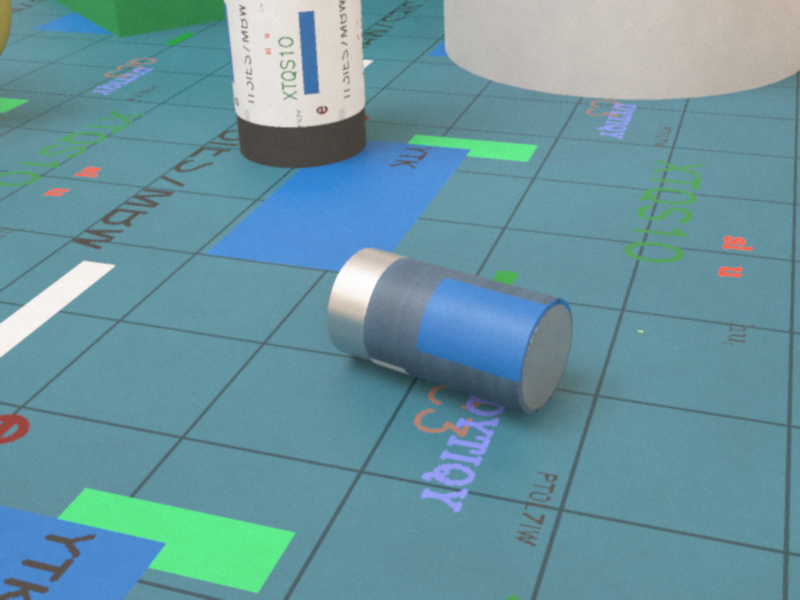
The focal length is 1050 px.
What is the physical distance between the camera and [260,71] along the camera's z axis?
0.351 meters

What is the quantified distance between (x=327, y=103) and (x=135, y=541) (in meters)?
0.196

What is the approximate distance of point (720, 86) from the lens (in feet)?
1.385

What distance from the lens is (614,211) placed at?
325mm

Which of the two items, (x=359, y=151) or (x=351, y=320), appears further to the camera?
(x=359, y=151)

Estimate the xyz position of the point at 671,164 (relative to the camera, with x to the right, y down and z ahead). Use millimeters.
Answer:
(92, -46, 359)

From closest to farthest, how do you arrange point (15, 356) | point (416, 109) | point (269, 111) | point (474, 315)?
1. point (474, 315)
2. point (15, 356)
3. point (269, 111)
4. point (416, 109)

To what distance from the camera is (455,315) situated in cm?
22.5

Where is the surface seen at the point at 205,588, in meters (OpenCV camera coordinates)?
(-0.034, 0.051, 0.187)

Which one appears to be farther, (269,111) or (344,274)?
(269,111)

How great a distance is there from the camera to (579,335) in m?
0.260

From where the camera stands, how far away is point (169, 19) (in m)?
0.539

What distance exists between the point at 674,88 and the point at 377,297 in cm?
23.2

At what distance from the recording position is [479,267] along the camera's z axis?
29.4 centimetres

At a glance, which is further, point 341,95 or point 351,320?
point 341,95

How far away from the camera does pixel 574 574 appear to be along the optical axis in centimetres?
18.7

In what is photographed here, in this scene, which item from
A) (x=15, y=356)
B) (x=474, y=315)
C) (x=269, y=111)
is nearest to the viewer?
(x=474, y=315)

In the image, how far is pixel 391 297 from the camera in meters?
0.233

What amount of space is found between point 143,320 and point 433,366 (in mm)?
86

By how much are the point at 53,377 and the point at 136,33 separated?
0.326m

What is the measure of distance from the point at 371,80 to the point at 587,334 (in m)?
0.227

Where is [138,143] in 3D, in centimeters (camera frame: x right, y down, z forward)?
(-9.7, -5.8, 39.1)

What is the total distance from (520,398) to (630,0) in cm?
23.5
